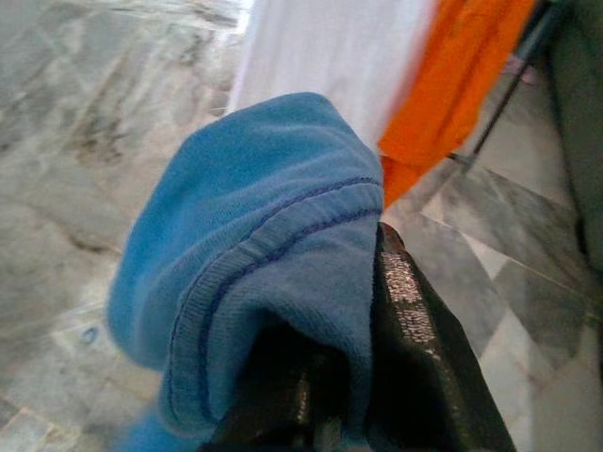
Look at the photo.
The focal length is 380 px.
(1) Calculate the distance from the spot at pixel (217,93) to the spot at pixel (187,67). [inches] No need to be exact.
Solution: They're about 6 inches apart.
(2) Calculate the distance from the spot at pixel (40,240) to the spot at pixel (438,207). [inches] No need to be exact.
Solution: They're about 39 inches apart.
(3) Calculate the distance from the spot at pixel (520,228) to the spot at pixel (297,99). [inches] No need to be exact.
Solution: They're about 46 inches apart.
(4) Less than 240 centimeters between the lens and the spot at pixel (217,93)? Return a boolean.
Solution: True
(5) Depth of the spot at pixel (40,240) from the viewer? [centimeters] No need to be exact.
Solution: 83 centimeters from the camera.
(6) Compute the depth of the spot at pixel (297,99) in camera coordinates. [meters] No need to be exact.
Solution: That's 0.11 meters.
